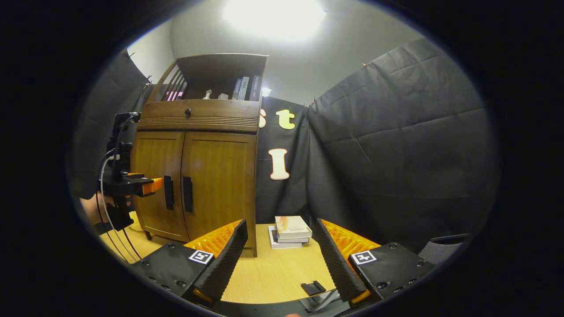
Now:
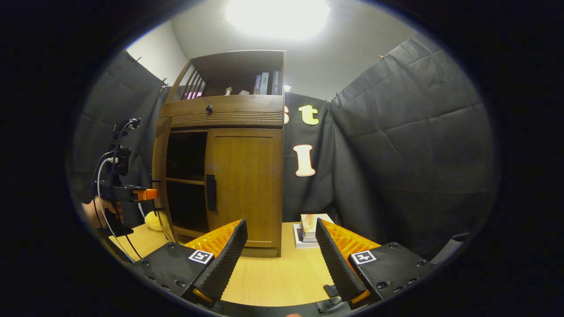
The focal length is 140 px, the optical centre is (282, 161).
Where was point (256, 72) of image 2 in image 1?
[237, 76]
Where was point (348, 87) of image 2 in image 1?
[326, 94]
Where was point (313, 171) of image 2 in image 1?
[287, 175]
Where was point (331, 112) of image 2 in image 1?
[307, 117]
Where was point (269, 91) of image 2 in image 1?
[247, 96]
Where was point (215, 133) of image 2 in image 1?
[192, 136]
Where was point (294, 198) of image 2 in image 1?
[268, 200]
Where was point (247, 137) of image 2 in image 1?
[223, 141]
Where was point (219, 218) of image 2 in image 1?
[195, 219]
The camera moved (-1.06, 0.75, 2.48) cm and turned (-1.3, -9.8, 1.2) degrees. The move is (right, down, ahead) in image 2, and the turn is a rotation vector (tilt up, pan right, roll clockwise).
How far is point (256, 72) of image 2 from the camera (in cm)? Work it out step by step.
Match in image 1: (237, 76)
Lens distortion: too large to triangulate
Depth by eye ≈ 71.8 cm
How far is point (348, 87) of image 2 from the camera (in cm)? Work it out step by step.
Match in image 1: (326, 94)
Lens distortion: too large to triangulate
Depth by eye ≈ 97.4 cm
